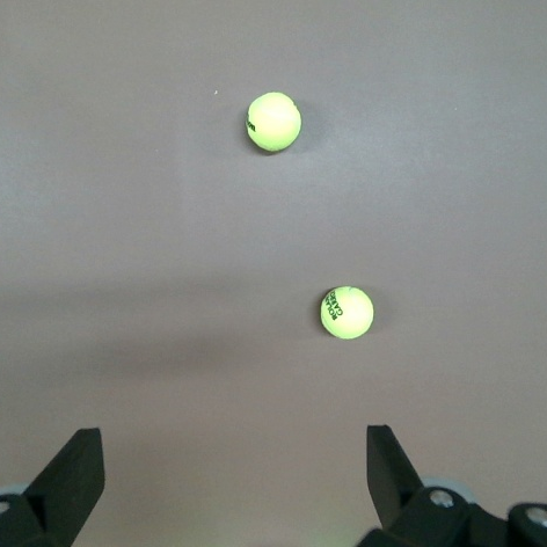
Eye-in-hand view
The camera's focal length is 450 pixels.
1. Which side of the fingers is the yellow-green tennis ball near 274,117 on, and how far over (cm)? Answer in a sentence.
The left-right offset of the yellow-green tennis ball near 274,117 with respect to the end effector is 2.6 centimetres right.
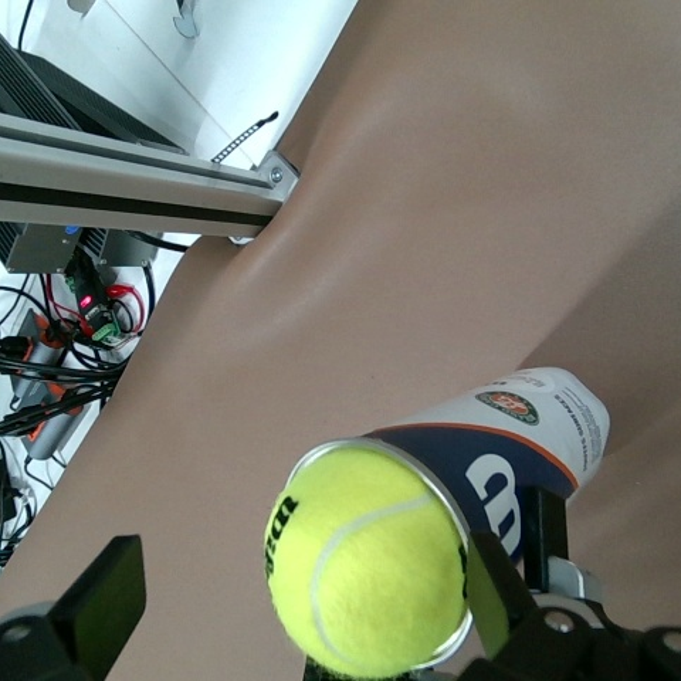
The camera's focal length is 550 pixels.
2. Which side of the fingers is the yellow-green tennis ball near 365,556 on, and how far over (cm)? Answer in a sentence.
The left-right offset of the yellow-green tennis ball near 365,556 with respect to the end effector is 1.7 centimetres right.
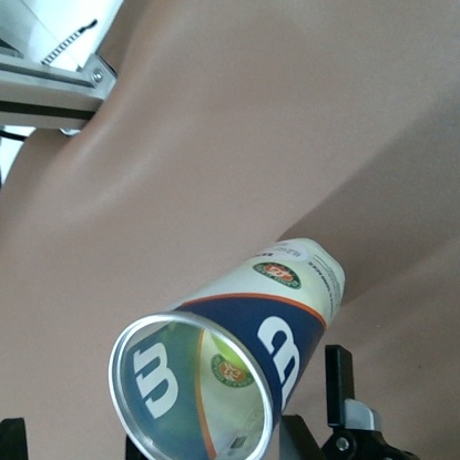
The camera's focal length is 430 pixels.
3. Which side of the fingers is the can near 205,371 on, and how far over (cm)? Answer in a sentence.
The left-right offset of the can near 205,371 with respect to the end effector is 2.2 centimetres right.
